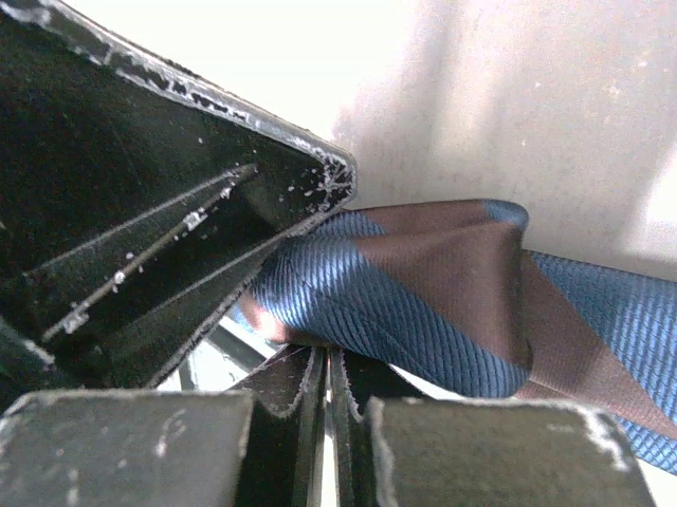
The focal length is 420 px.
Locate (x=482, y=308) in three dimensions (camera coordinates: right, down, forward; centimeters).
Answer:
(2.8, 1.0, 8.1)

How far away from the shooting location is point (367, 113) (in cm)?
11.4

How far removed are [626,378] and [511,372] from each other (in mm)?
26

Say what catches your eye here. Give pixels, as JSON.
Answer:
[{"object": "blue-and-brown striped tie", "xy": [423, 285]}]

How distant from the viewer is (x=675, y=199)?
0.078 meters

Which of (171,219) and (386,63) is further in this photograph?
(386,63)

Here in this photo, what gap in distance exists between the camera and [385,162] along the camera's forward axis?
0.379 ft

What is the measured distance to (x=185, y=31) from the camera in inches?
5.84

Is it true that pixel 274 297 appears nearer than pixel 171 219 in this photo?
No

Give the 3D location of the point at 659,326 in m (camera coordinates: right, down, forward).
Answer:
(0.062, 0.014, 0.079)

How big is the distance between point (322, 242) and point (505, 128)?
49 mm

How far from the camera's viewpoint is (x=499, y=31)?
0.086m

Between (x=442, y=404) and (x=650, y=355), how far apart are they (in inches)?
2.81

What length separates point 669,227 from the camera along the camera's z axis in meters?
0.080

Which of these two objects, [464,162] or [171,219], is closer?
[171,219]

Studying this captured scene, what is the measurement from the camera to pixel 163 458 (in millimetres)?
30

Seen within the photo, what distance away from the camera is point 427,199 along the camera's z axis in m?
0.111
